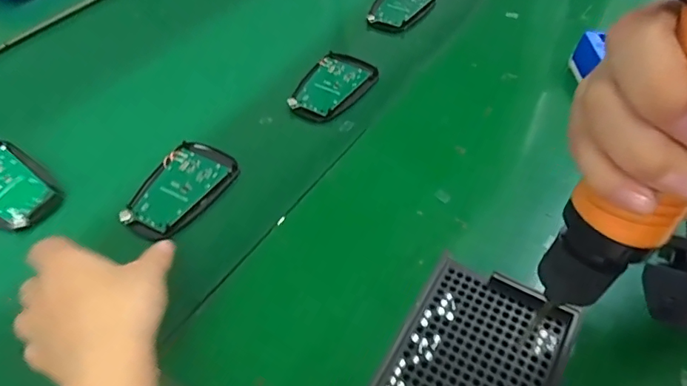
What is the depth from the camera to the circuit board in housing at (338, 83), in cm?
46.9
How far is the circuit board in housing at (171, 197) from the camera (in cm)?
39.3
